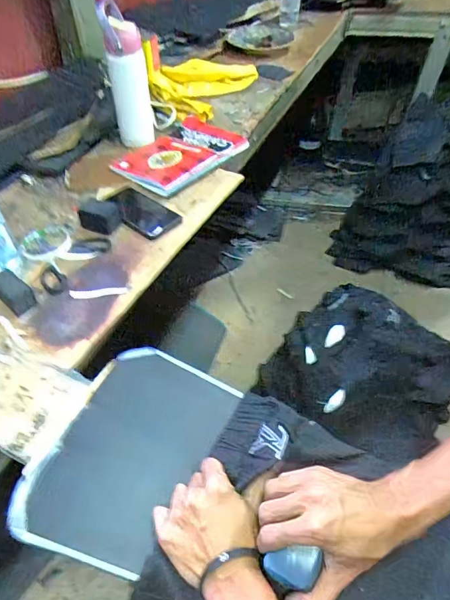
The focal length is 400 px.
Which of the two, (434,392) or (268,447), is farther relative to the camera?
(434,392)

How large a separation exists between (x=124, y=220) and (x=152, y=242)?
0.07 metres

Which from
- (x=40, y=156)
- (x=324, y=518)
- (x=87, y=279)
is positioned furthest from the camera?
(x=40, y=156)

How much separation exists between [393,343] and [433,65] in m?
1.26

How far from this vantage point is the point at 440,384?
0.96 m

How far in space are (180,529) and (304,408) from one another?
661 millimetres

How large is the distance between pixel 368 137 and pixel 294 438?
85.81 inches

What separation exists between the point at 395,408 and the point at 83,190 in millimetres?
840

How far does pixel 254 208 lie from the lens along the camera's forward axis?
1972 mm

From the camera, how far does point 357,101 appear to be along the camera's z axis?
6.858 ft

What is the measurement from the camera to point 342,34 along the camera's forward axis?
1.57m

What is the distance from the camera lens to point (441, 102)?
1857 millimetres

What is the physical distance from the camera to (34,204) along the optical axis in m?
0.80

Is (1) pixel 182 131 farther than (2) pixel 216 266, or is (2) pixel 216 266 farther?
(2) pixel 216 266

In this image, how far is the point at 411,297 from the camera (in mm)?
1700

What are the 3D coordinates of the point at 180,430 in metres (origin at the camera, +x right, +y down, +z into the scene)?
(-0.054, 0.157, 0.462)

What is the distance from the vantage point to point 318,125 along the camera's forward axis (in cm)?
202.7

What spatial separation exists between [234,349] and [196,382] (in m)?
1.00

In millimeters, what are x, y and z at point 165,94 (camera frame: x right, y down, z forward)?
(-144, -482, 1024)

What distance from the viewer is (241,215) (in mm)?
1917

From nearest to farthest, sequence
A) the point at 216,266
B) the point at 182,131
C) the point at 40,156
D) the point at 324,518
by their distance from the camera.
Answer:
the point at 324,518 → the point at 40,156 → the point at 182,131 → the point at 216,266

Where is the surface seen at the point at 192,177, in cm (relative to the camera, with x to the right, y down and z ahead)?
(-6.3, -22.9, 80.5)

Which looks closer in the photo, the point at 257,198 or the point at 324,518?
the point at 324,518
